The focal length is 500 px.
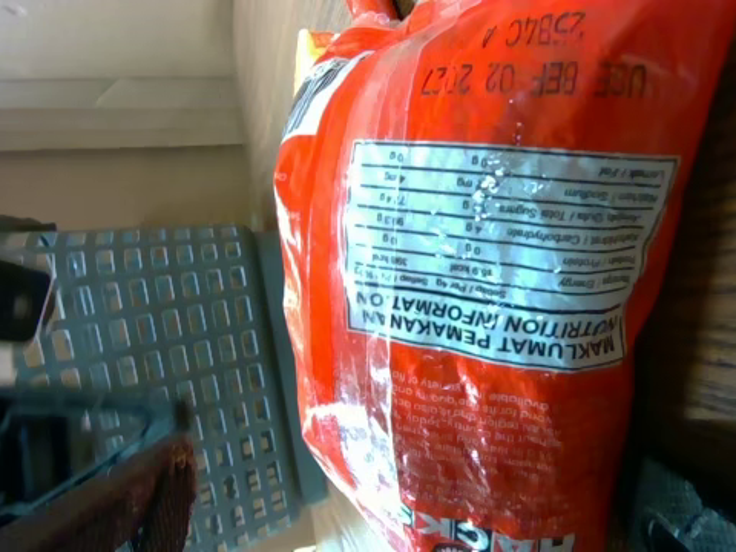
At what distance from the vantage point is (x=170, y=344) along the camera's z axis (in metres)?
0.493

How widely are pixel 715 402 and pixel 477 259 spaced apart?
0.150 ft

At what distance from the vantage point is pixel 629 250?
0.063 m

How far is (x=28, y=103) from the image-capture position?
2.545ft

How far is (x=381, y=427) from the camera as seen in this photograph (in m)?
0.083

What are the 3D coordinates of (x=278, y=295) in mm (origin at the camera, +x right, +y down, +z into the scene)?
(-93, 20, 533)

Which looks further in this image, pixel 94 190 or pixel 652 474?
pixel 94 190

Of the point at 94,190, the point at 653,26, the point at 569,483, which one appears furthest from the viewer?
the point at 94,190

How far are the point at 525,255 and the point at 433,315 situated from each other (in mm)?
16

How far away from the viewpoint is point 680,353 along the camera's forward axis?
78mm

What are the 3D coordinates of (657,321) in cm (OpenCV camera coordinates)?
(5.0, 0.8, 8.2)

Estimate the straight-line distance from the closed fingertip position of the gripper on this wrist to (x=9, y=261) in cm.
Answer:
22.6

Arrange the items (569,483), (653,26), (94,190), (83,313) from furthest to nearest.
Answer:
(94,190)
(83,313)
(569,483)
(653,26)

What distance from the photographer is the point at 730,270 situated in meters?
0.067

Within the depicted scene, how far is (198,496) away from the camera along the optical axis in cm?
51.1

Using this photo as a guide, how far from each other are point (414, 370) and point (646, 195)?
0.040m

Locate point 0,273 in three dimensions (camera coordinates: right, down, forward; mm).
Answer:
(-163, -1, 235)

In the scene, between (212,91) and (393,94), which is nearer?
(393,94)

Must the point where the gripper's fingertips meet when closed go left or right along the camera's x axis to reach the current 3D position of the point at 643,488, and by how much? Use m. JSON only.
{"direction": "right", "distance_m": 0.040}

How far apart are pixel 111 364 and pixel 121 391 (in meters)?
0.028

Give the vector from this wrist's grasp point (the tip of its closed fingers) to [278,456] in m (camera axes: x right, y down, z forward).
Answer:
(-0.103, 0.158, 0.447)

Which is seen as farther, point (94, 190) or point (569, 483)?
point (94, 190)

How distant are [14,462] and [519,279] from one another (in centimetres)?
22.7

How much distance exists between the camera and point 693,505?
0.067m

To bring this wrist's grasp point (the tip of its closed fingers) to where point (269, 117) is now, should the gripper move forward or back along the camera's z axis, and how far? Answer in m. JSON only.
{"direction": "forward", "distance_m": 0.382}

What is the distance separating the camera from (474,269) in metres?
0.066

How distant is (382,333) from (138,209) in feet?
2.746
